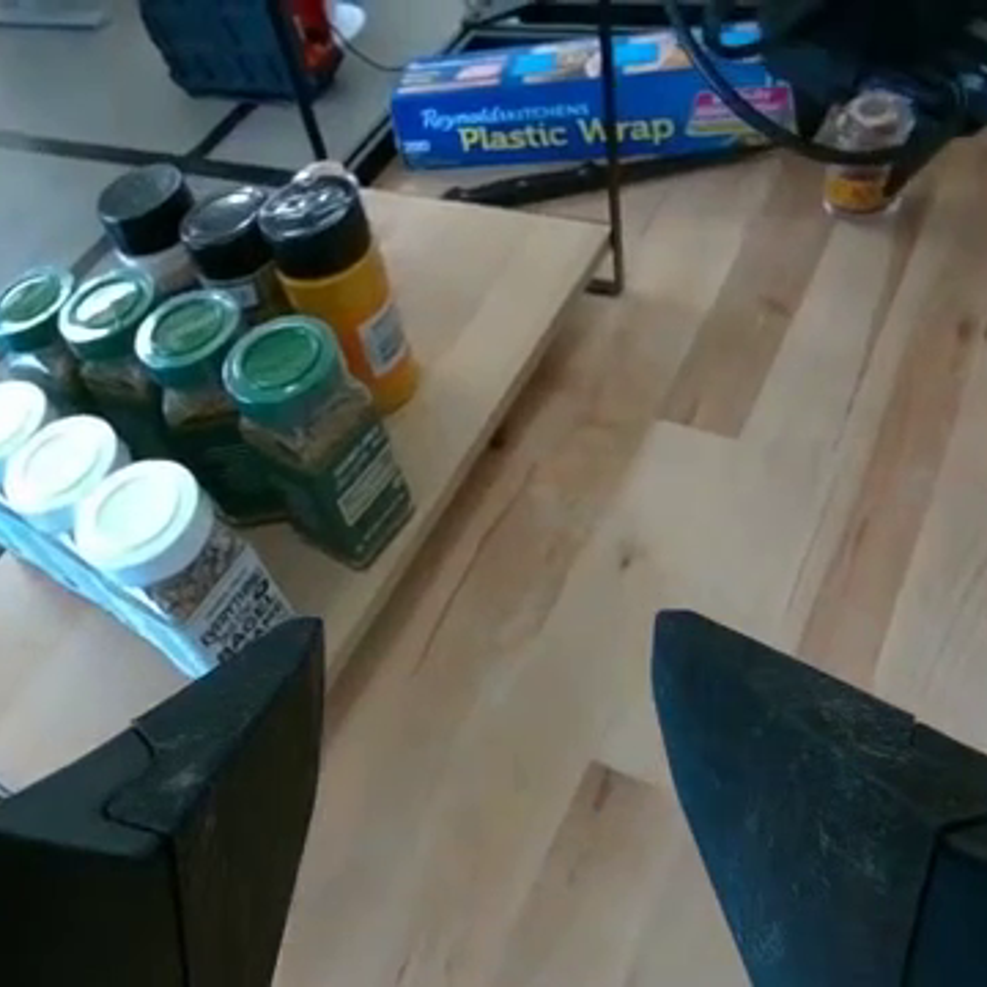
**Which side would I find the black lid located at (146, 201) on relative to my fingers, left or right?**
left

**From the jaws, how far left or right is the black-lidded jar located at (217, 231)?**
left: 91mm

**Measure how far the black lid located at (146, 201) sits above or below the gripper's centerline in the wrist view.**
up: 45mm

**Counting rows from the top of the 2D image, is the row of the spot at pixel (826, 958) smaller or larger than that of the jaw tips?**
larger

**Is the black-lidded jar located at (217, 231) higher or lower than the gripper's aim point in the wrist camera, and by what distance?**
up: 33mm

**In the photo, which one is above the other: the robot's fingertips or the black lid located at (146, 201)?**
the black lid located at (146, 201)

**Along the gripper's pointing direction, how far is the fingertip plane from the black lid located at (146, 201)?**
roughly 336mm

